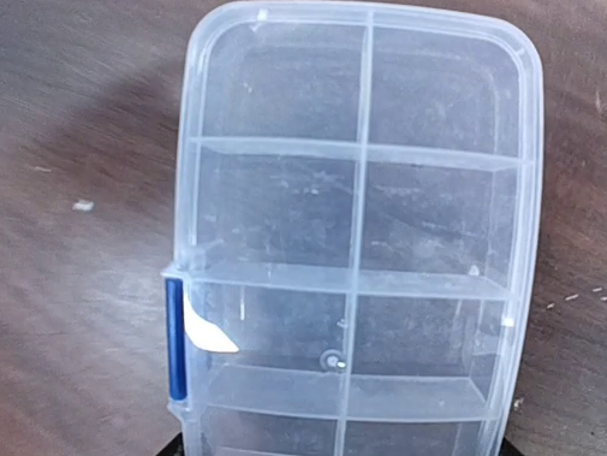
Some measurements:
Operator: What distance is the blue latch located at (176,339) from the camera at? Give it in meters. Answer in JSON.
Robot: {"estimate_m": 0.071}
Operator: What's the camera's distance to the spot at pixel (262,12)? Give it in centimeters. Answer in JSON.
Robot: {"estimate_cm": 7.1}
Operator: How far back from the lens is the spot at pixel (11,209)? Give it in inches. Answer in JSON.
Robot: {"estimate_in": 5.0}
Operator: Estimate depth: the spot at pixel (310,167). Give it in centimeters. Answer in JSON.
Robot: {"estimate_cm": 7.9}
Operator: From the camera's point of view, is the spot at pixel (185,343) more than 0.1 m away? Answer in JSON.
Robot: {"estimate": false}
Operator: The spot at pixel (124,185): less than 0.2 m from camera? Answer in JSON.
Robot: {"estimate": true}
